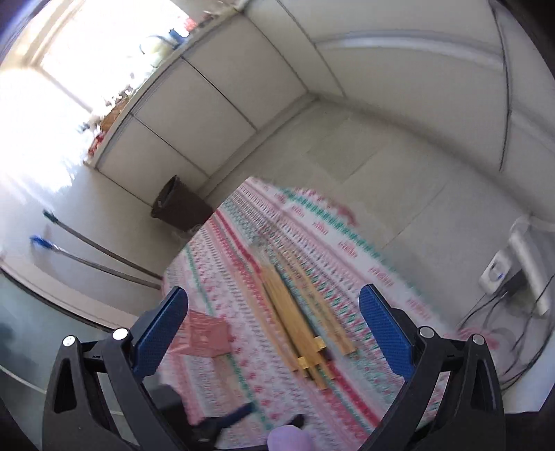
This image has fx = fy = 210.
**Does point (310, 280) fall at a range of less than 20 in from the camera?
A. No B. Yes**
B

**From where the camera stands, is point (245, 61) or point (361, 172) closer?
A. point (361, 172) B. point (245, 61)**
A

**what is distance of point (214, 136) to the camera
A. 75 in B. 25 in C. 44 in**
C

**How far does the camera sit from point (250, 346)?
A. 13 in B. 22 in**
A

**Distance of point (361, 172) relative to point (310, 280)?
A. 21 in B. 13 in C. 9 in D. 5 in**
A

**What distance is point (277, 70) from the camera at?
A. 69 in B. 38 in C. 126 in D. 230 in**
B

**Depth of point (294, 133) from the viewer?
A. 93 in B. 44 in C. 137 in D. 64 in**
B

